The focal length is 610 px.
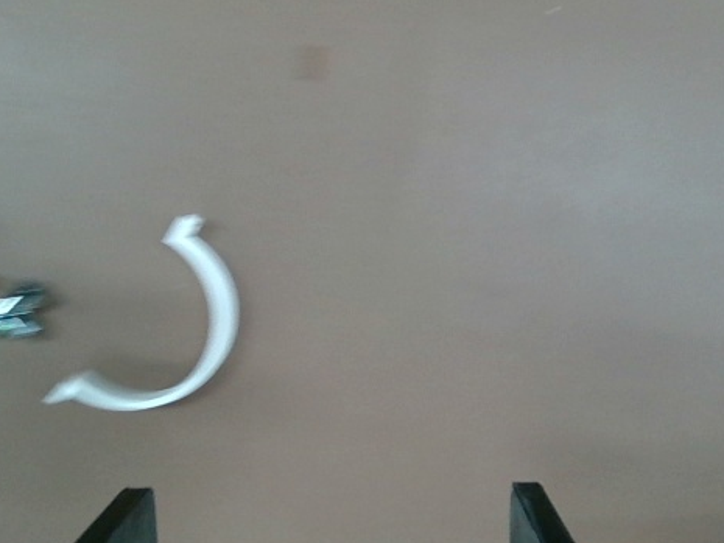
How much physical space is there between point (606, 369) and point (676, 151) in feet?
0.685

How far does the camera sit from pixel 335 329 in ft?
1.778

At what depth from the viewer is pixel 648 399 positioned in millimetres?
558

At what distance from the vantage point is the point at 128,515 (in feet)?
0.444

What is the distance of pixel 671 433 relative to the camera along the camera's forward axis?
56.2 centimetres

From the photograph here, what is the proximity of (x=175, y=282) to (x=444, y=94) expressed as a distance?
0.947 ft

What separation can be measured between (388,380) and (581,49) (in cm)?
34.2

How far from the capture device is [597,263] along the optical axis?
545 millimetres

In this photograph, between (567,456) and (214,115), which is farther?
(567,456)

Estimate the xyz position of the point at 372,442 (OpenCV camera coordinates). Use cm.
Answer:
(1.0, 15.7, 55.2)

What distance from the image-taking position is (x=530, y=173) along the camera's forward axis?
0.536 metres

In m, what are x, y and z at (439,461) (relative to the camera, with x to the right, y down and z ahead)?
(0.072, 0.176, 0.556)

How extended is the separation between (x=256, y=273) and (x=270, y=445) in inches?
6.22

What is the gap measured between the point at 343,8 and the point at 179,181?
20.5 cm

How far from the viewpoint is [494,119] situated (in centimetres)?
53.1

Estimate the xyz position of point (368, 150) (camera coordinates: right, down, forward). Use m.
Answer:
(0.006, -0.106, 0.529)

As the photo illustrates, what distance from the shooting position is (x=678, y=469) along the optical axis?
1.854 ft

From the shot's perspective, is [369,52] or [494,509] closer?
[369,52]

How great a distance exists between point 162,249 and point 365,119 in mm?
211

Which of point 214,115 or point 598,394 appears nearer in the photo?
point 214,115

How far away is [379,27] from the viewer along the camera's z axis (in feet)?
1.707
